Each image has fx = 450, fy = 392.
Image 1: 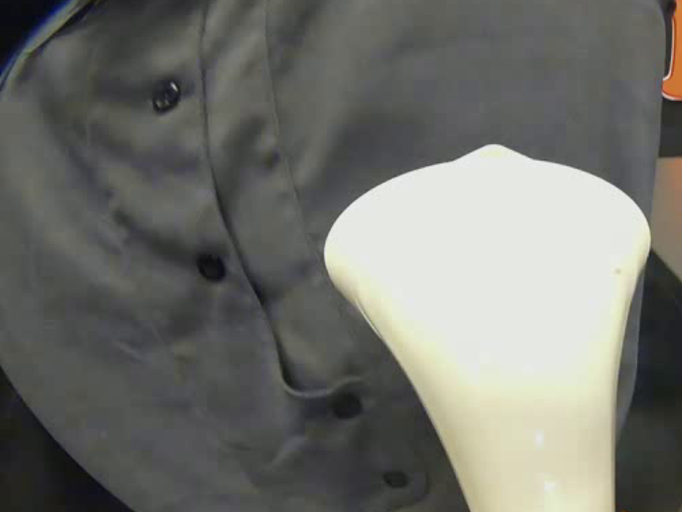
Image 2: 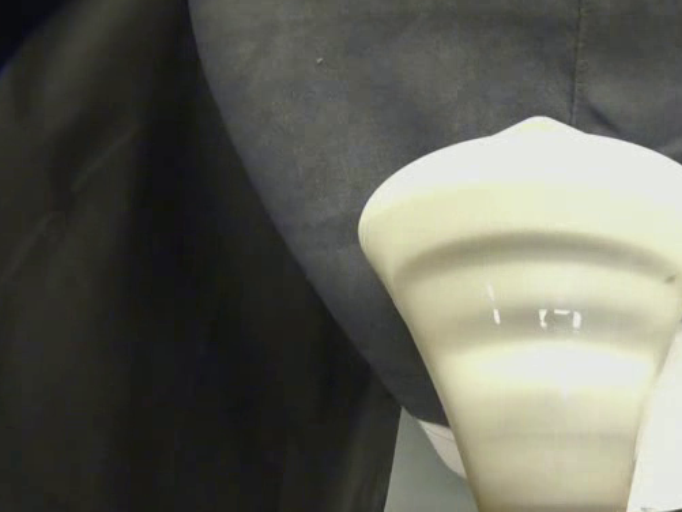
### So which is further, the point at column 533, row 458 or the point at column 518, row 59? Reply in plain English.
The point at column 518, row 59.

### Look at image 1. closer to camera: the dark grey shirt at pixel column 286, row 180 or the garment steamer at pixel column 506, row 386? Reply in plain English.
That's the garment steamer.

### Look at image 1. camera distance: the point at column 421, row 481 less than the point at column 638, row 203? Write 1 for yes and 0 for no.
0

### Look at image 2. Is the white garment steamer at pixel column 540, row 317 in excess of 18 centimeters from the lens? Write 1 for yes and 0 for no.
0

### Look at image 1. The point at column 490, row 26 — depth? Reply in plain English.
Around 17.4 centimeters.

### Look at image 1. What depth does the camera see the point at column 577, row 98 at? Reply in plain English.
It's 17.5 centimeters away.

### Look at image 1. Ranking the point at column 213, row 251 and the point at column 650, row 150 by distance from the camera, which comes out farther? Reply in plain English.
The more distant is the point at column 213, row 251.

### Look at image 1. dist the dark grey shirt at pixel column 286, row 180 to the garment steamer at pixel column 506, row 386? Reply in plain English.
Estimated: 14.9 centimeters.

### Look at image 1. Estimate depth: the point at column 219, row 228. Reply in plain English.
21.2 centimeters or so.

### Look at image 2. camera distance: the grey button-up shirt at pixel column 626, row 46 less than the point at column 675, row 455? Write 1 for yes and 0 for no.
1

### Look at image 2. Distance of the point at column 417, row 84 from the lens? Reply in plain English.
The camera is 15.2 centimeters from the point at column 417, row 84.

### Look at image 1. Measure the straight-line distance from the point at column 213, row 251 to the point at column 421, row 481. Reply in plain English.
Straight line: 20.8 centimeters.

